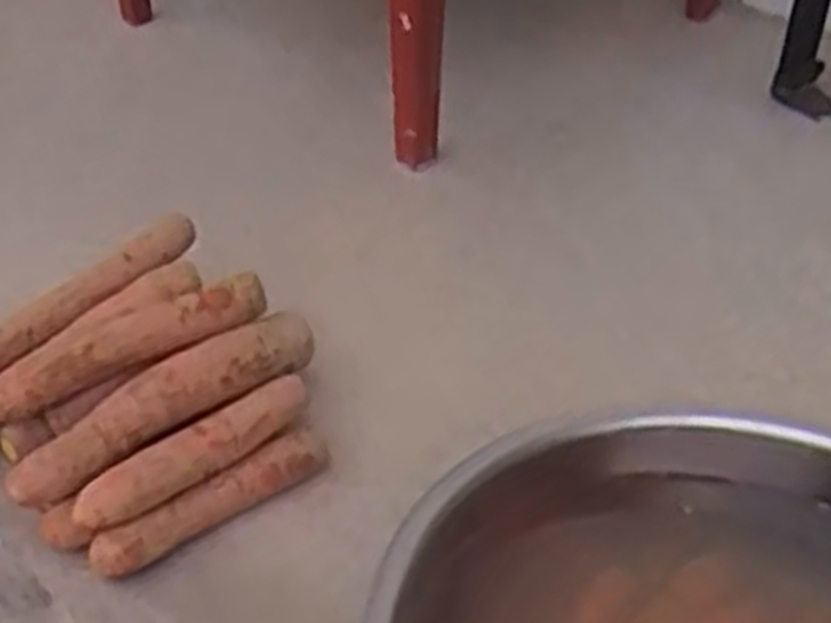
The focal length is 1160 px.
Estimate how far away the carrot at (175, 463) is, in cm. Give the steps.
Edge pixels: (73, 520), (306, 389)
Physical size ≈ 18.6 cm
Apparent size = √((306 - 73)² + (520 - 389)²) = 267 px
Distance from the camera = focal length · physical size / apparent size = 1160 · 18.6 / 267 = 80.8 cm
